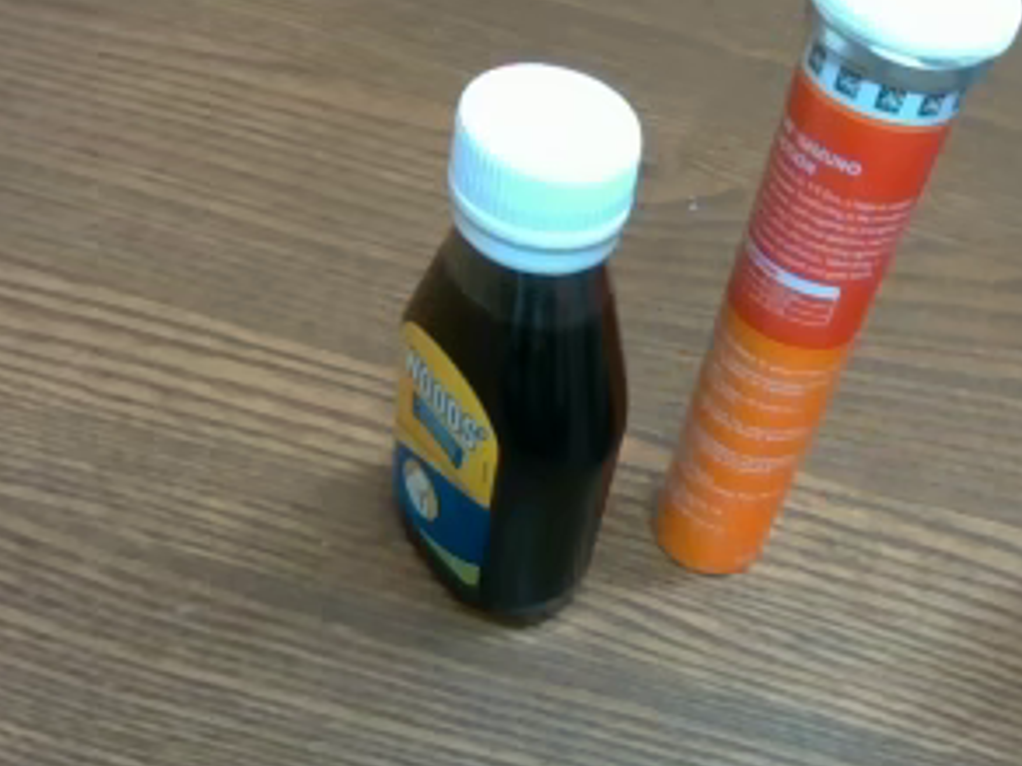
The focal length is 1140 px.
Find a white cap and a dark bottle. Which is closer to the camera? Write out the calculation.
White cap: pixel (544, 159), depth: about 17.3 cm
Dark bottle: pixel (512, 372), depth: about 19.9 cm
Comparison: 17.3 < 19.9
Closer: white cap
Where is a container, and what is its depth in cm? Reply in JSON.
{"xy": [918, 8], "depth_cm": 16.8}
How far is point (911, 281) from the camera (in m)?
0.362
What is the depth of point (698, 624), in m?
0.263
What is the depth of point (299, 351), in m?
0.290
